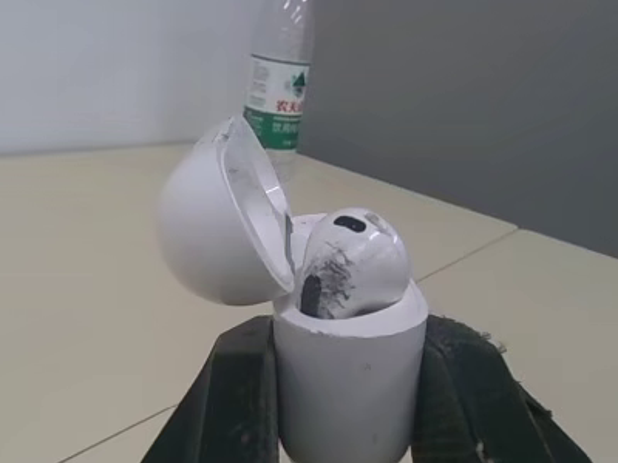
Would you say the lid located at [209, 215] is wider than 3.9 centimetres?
no

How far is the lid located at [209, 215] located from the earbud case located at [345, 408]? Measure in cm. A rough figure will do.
3 centimetres

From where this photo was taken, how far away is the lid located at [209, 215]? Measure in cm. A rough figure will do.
7 centimetres

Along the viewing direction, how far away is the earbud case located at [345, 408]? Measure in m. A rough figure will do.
0.08 metres

